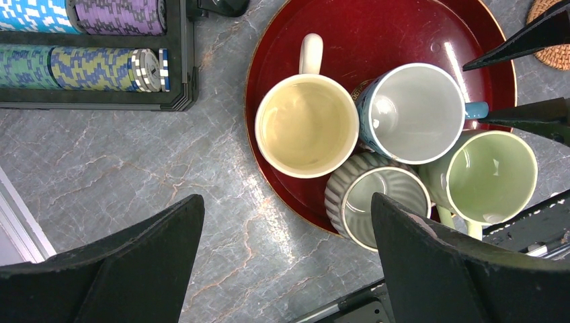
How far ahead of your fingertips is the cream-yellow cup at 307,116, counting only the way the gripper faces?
around 0.159 m

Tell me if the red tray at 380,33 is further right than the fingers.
yes

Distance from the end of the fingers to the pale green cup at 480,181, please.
around 0.269 m

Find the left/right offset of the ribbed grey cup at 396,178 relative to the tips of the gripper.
right 0.107 m

